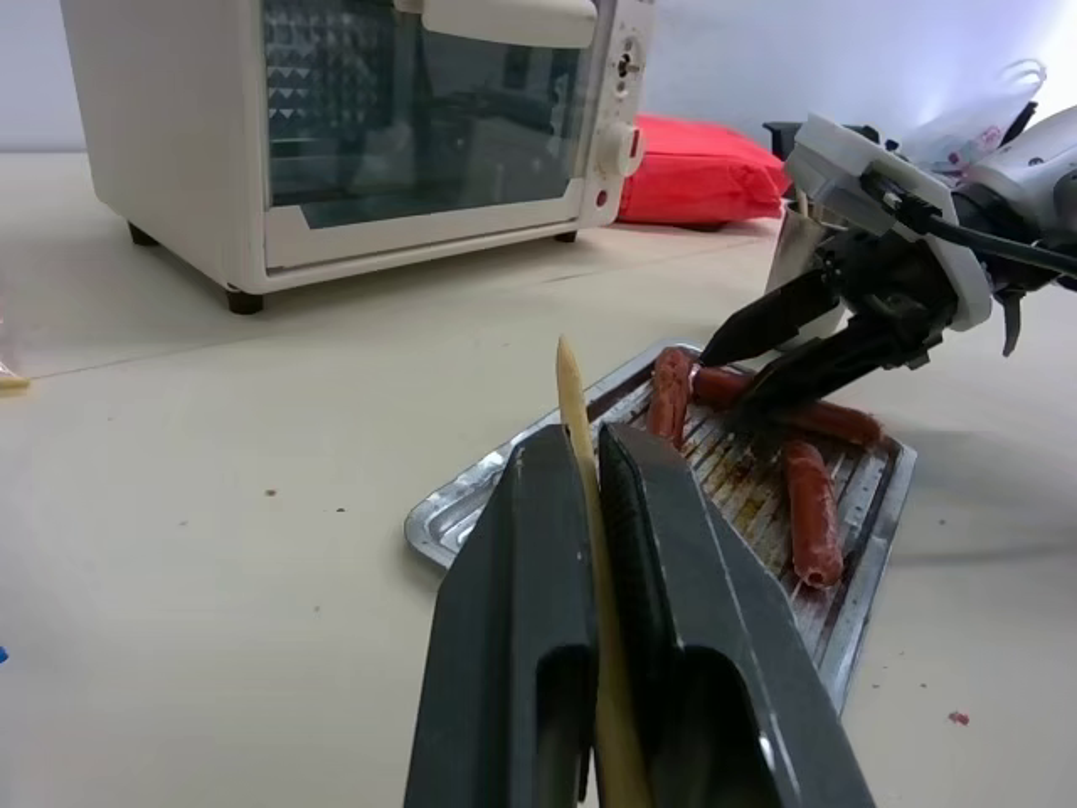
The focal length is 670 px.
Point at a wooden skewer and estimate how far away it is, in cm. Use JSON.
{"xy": [615, 711], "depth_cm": 6.5}
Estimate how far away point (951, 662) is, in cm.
21.2
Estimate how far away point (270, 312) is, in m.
0.362
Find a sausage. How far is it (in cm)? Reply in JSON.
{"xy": [813, 512], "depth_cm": 25.1}
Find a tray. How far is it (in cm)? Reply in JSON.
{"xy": [737, 472], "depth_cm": 29.0}
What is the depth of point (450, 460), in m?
0.265
